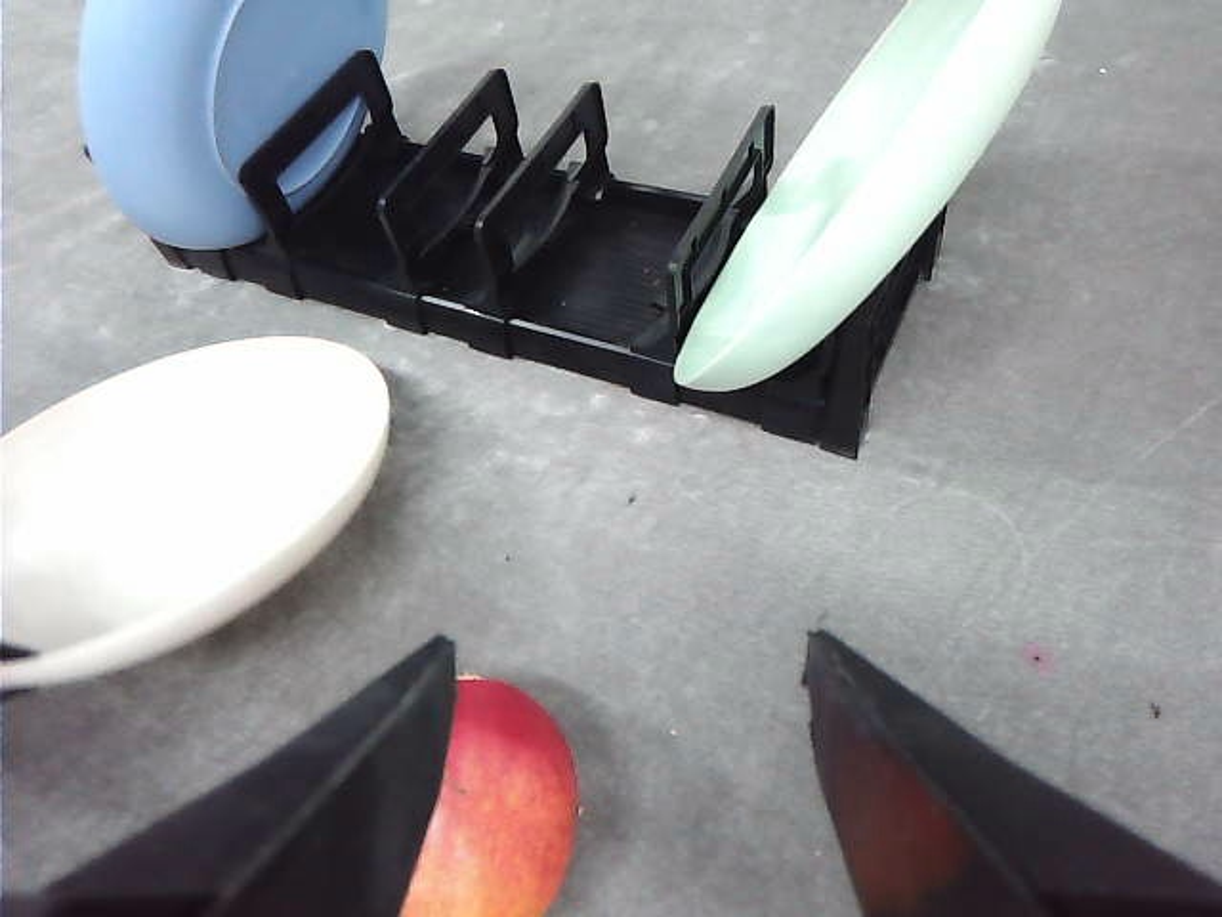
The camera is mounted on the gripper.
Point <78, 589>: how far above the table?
0.016 metres

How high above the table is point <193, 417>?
0.016 metres

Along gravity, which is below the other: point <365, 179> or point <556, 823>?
point <365, 179>

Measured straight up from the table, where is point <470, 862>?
0.062 metres

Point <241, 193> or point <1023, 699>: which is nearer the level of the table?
point <1023, 699>

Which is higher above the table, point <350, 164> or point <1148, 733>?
point <350, 164>

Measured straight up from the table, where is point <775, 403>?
0.016 metres

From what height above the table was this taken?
0.297 metres

